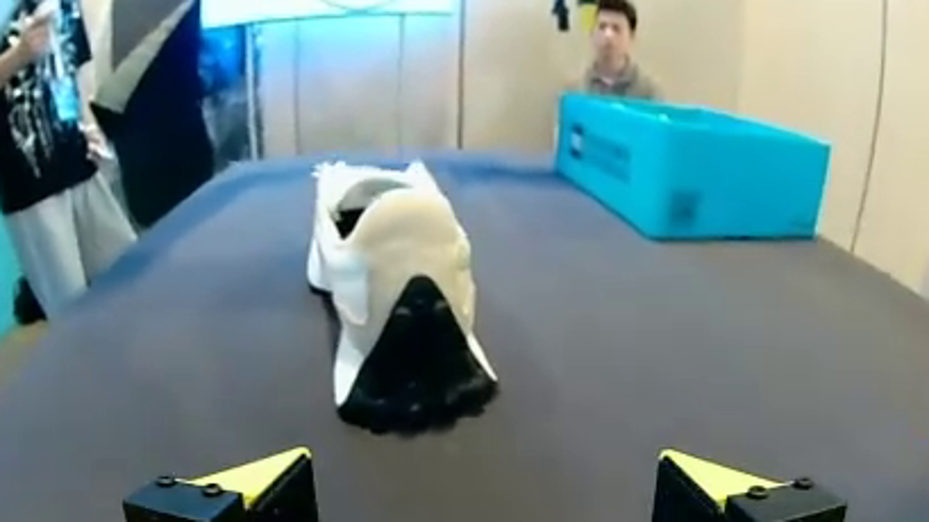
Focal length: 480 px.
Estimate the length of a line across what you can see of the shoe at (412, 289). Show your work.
Real size ~ 7.7 cm
Endpoints: (331, 305), (474, 278)
Size in the image = sqrt((474 - 331)**2 + (305 - 278)**2) = 146 px
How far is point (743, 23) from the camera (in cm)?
199.2
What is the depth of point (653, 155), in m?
0.511
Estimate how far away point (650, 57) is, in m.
2.018
